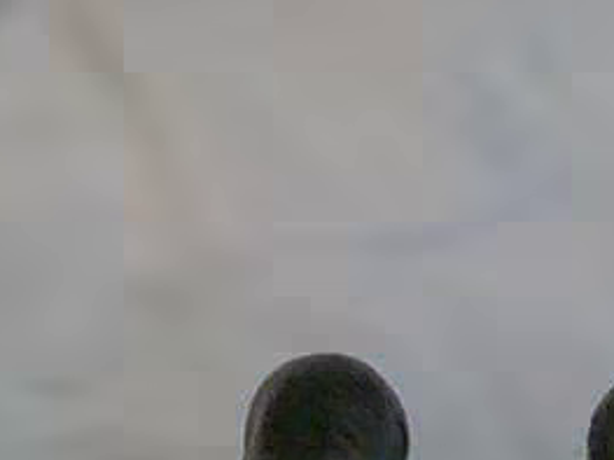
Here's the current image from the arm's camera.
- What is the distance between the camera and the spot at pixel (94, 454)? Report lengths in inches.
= 10
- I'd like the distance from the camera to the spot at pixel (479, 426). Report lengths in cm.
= 23
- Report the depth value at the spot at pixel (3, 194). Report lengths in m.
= 0.30
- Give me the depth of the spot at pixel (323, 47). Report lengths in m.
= 0.34
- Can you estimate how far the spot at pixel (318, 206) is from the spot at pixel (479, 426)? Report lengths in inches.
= 3
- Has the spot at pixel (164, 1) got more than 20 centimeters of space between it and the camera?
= Yes.
